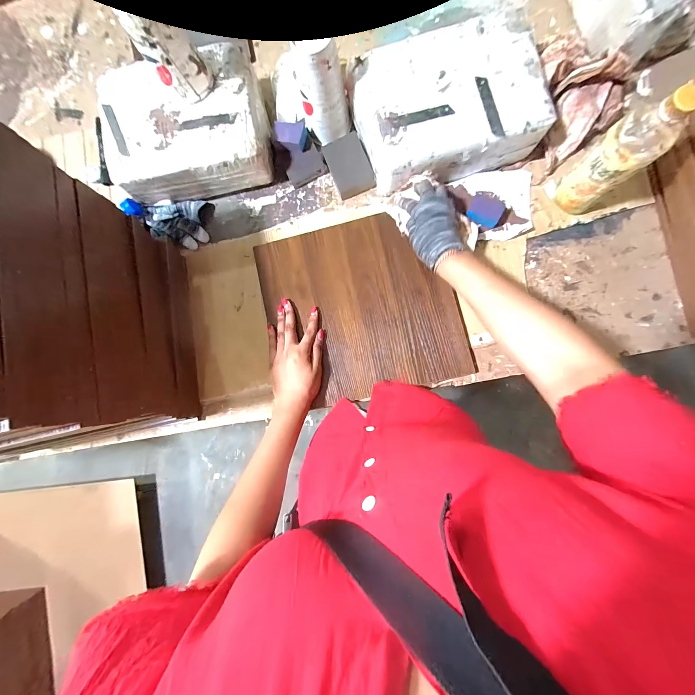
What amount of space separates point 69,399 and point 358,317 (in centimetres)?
39.6

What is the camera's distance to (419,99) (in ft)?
1.508

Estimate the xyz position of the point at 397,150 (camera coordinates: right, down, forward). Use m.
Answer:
(0.080, -0.314, 0.468)

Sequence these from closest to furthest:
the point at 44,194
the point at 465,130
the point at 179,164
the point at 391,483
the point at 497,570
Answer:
the point at 497,570, the point at 391,483, the point at 44,194, the point at 465,130, the point at 179,164

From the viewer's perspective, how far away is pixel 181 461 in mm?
1502

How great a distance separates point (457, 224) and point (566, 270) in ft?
0.706

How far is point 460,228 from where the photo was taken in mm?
496

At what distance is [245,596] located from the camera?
20.7cm

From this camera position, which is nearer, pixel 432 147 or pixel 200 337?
pixel 432 147

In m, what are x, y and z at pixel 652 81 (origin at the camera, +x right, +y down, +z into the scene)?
(0.574, -0.502, 0.554)

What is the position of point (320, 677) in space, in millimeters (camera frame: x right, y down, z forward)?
(-14, 168, 150)

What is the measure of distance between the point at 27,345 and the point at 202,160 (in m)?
0.382

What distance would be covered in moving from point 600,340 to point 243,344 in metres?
0.632

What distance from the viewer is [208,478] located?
4.959 feet

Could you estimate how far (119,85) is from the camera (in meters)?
0.500

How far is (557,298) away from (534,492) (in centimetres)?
45.0

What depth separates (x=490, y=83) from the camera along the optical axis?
0.449 metres

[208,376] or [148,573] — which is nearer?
[208,376]

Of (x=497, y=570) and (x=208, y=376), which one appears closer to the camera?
(x=497, y=570)

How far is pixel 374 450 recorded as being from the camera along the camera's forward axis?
0.341m

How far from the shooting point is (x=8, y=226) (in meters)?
0.296

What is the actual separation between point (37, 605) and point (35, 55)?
239.8 centimetres

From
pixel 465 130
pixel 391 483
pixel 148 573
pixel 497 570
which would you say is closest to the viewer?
pixel 497 570
